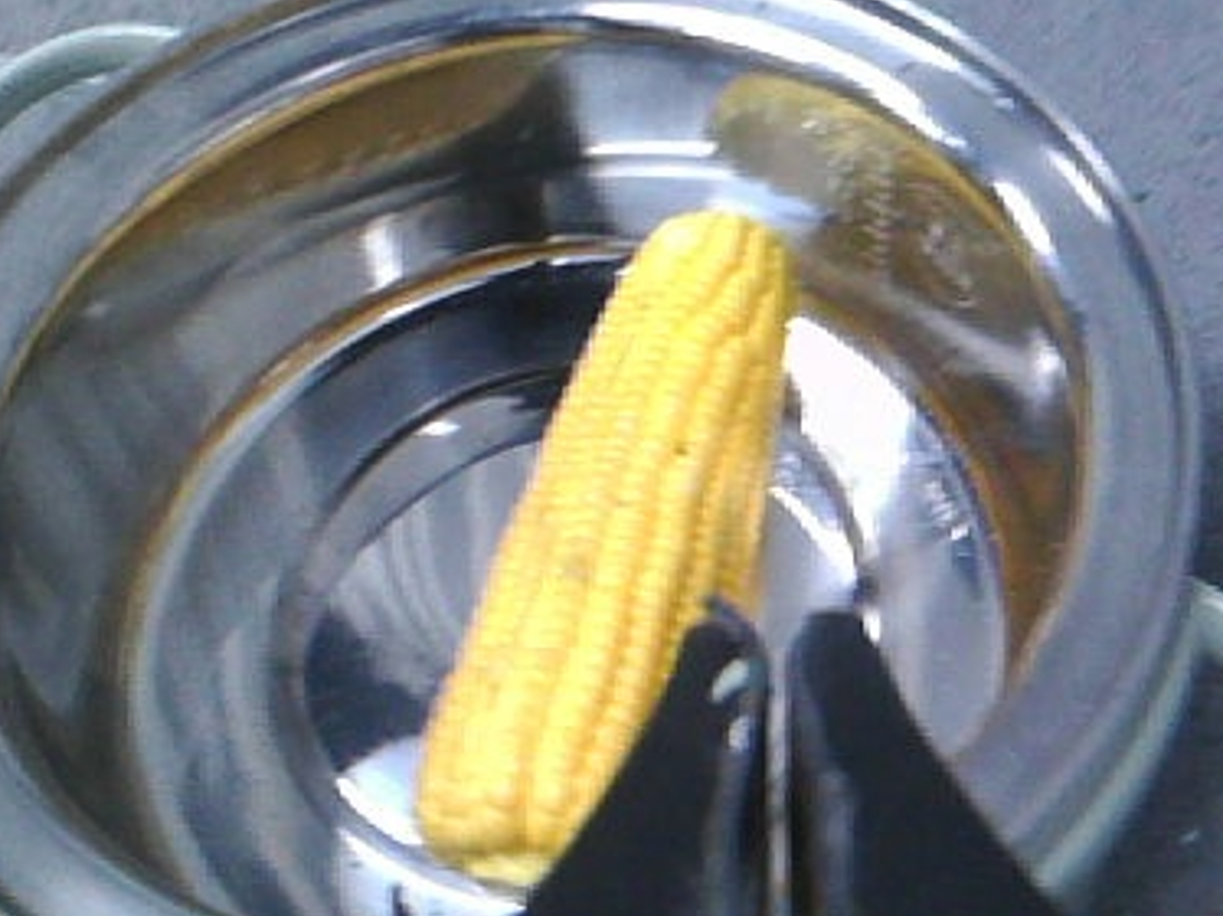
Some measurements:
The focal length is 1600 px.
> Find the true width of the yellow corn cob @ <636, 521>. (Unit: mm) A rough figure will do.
50 mm
